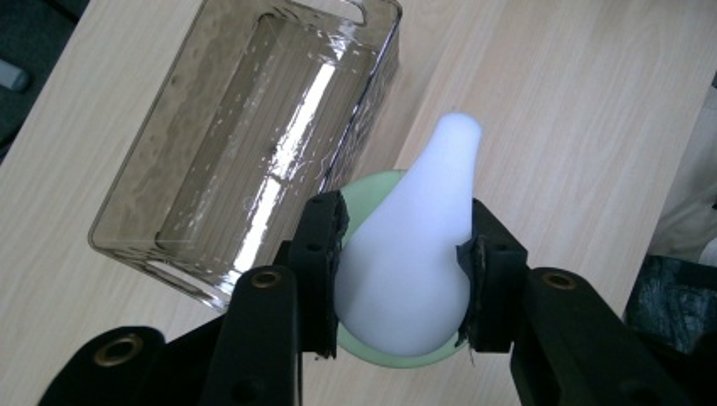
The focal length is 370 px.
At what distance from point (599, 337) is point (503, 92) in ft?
1.040

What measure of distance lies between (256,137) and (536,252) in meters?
0.274

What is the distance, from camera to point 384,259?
0.288ft

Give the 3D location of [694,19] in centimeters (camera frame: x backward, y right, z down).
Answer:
(-32.5, 29.8, -16.3)

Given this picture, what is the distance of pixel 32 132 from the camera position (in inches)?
14.99

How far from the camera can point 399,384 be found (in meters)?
0.312

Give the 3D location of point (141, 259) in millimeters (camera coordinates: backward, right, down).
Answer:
(-288, -171, 44)

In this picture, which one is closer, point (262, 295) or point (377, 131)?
point (262, 295)

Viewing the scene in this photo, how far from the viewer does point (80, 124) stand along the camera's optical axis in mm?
376

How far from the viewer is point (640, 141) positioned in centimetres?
31.6

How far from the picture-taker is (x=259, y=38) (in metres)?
0.363

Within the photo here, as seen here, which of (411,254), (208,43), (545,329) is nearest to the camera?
(545,329)

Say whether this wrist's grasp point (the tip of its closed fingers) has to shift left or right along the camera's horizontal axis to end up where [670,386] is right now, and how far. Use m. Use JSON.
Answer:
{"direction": "right", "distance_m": 0.031}

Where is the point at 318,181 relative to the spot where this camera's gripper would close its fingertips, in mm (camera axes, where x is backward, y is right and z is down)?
(-226, -46, -27)

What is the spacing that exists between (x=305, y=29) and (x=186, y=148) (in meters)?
0.162

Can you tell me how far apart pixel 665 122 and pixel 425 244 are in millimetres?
348

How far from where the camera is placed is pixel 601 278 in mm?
305

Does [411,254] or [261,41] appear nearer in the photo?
[411,254]

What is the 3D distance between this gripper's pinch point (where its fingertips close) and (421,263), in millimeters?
29

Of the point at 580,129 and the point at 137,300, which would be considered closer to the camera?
the point at 580,129

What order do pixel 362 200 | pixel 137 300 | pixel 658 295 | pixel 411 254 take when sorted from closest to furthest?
pixel 411 254 → pixel 362 200 → pixel 658 295 → pixel 137 300

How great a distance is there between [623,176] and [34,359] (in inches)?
22.24

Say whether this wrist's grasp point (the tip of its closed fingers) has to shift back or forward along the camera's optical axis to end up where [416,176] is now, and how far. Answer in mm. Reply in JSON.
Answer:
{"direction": "back", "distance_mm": 19}

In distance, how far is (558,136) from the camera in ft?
1.059

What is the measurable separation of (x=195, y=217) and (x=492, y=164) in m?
0.279

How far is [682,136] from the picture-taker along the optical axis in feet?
1.027

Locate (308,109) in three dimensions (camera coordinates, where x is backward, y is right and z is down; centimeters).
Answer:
(-34.9, -4.8, -9.0)
